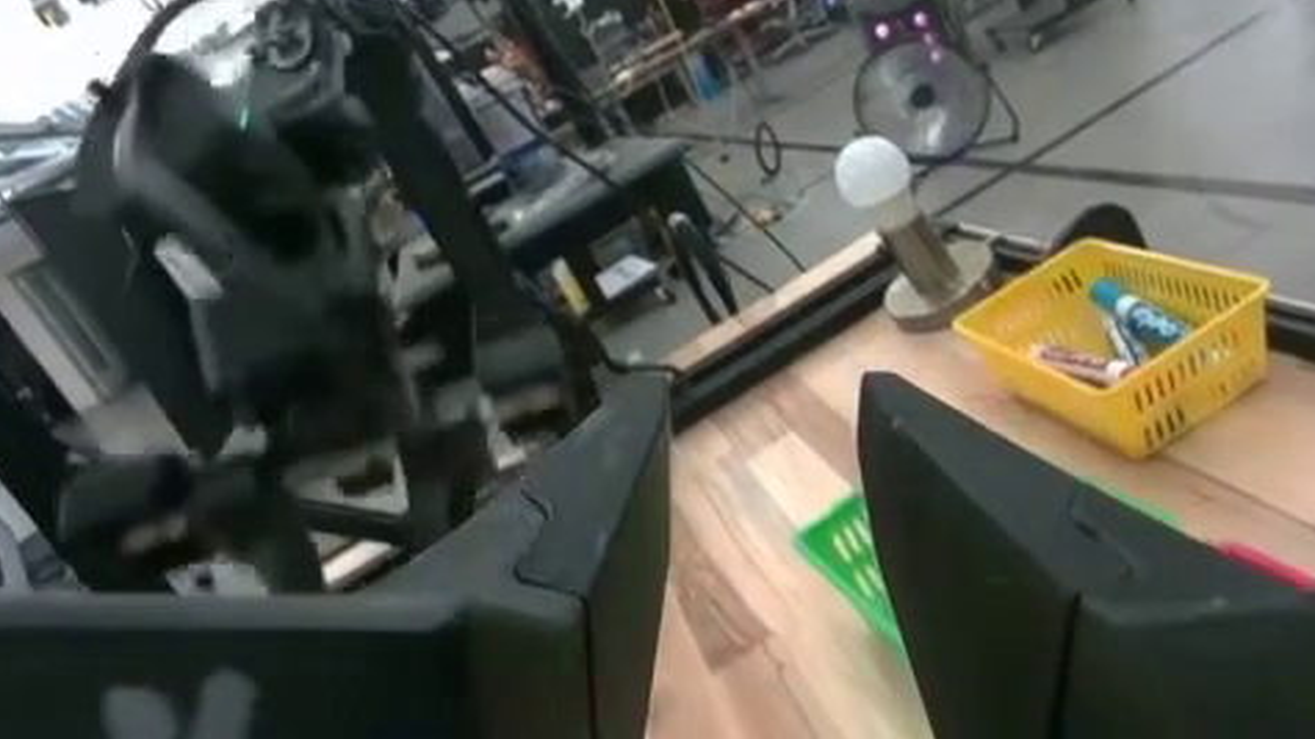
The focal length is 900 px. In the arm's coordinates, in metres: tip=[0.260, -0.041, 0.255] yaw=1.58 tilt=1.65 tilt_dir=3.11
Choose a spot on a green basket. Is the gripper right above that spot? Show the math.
Green basket: at (837, 535)
Going straight down, the gripper lands: below the image
Gap right in the image ≈ -0.027 m
Gap up in the image ≈ 0.307 m
Image right, in the arm's axes = (cos(yaw), sin(yaw)) = (cos(1.58), sin(1.58)) = (-0.009, 1.000)
Image up, in the arm's axes = (-sin(yaw), cos(yaw)) = (-1.000, -0.009)
Move = gap right × image right + gap up × image up = -0.027 × (-0.009, 1.000) + 0.307 × (-1.000, -0.009) = (-0.307, -0.030) m
Goal = tip + move = (0.260, -0.041) + (-0.307, -0.030) = (-0.047, -0.071) m
Distance to move = √((-0.307)² + (-0.030)²) = 0.308 m
Lined up (within 0.02 m)? 0.308 ≥ 0.02, so no
